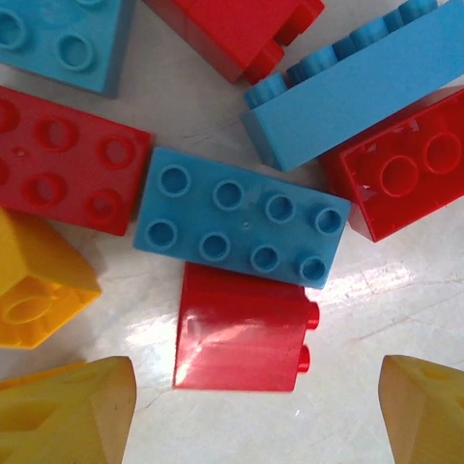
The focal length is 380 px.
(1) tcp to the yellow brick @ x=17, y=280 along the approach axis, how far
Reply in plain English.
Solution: Roughly 1.6 cm.
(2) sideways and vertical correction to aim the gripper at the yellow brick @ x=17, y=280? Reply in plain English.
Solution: Go 6.3 cm left and 1.8 cm up.
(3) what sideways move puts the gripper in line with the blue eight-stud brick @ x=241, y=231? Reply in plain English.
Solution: Roughly 0.4 cm left.
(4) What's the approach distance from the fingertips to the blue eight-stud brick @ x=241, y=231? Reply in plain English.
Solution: Around 3.7 cm to go.
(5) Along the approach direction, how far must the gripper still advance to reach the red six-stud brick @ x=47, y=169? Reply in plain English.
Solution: Looks like 3.4 cm.
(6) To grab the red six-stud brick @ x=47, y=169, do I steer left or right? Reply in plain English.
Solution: Pretty sure it's left.
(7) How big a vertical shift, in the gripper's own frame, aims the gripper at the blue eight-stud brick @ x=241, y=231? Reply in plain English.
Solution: Looks like 2.2 cm up.
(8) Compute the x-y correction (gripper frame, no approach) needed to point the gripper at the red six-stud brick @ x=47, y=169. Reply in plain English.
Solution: It's 5.8 cm left and 4.2 cm up in the gripper's frame.
